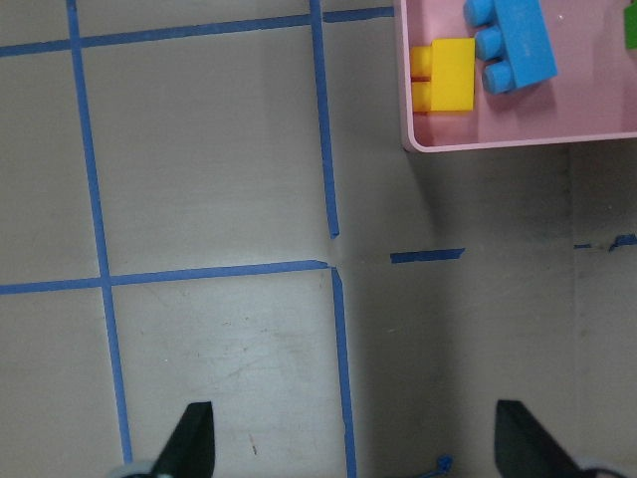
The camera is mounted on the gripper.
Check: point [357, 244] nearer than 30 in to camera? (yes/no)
Yes.
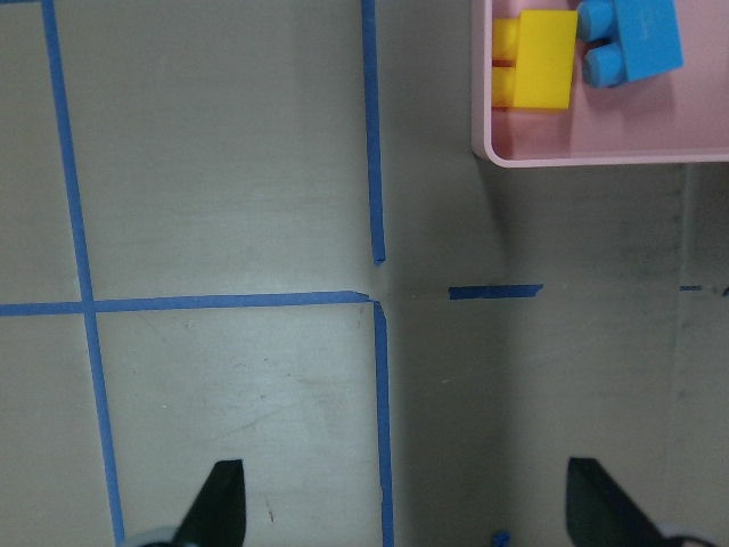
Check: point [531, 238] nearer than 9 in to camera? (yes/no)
No.
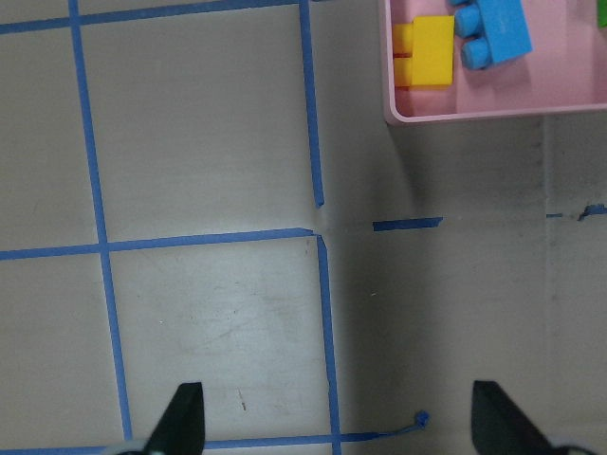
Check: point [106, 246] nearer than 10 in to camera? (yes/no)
No.
